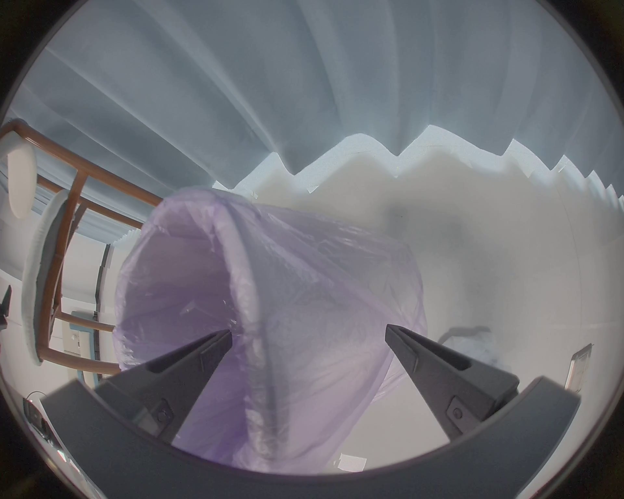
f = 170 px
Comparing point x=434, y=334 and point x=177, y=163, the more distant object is point x=177, y=163.
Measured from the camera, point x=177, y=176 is 384 millimeters away.
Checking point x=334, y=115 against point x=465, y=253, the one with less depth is point x=465, y=253.
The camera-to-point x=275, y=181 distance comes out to 414 millimeters.
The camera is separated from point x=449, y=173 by 248 millimeters.
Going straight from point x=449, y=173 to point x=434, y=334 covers 287 millimeters.
